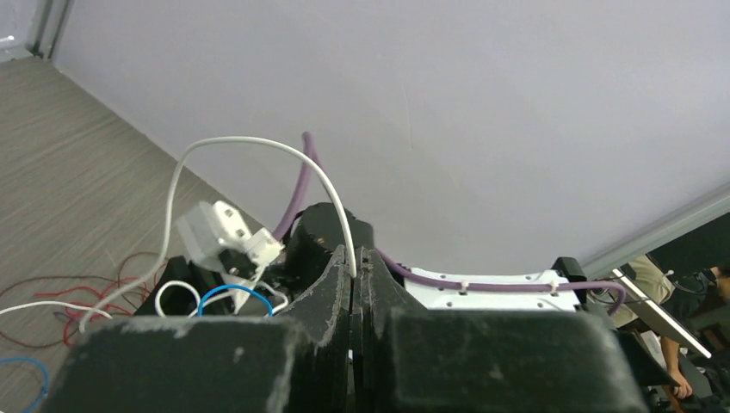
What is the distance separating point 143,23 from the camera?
0.61 m

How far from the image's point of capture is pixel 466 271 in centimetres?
79.8

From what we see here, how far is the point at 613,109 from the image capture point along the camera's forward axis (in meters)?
0.59

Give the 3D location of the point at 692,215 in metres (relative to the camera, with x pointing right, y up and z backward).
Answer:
(0.568, -0.015, -0.638)

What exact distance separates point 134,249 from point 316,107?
14.22 inches

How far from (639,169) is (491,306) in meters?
0.46

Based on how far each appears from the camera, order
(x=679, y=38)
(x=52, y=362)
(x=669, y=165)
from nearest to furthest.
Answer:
(x=52, y=362) → (x=679, y=38) → (x=669, y=165)

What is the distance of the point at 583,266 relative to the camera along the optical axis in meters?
0.74

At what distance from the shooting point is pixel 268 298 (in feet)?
1.03

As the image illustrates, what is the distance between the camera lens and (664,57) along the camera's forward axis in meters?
0.54

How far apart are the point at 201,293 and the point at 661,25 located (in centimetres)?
67.5

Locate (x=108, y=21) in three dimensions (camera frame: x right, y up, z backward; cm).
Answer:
(-42.9, 31.0, -61.6)

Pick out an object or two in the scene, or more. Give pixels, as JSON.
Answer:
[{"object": "white wire", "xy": [259, 142]}]

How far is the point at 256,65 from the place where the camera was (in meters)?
0.63

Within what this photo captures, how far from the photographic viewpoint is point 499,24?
546mm

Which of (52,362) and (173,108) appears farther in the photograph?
(173,108)

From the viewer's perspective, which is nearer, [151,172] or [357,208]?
[151,172]

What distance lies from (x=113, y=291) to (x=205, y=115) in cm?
34.7
